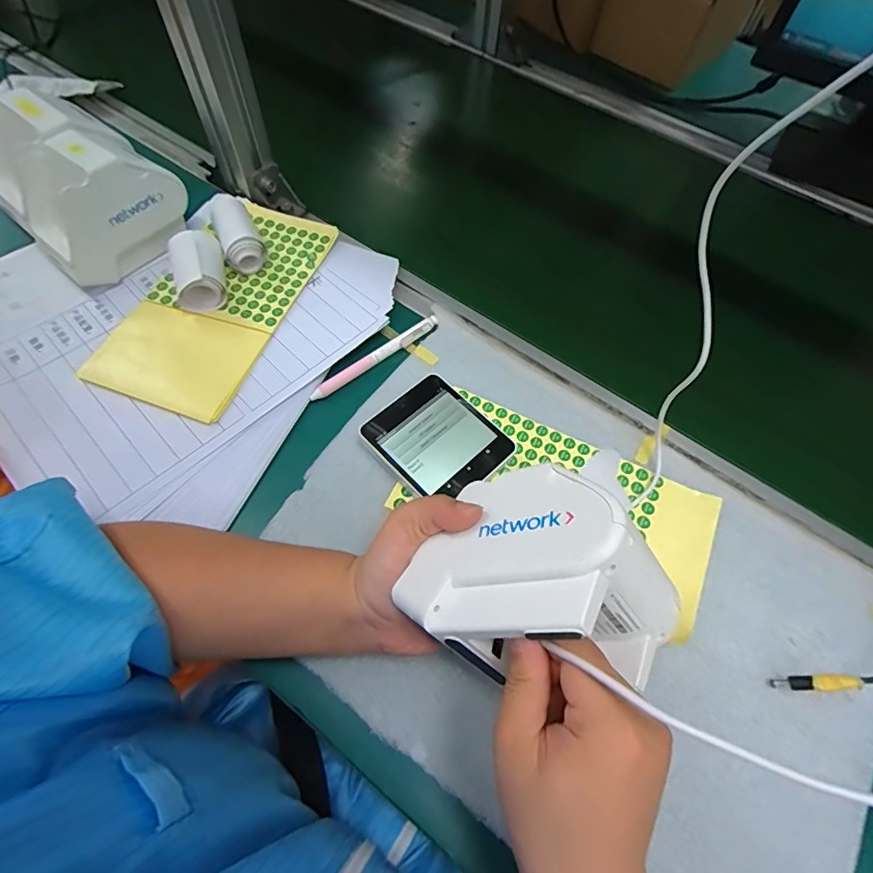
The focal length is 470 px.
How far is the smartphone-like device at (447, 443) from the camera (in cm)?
37.0
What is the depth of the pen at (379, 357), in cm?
41.8
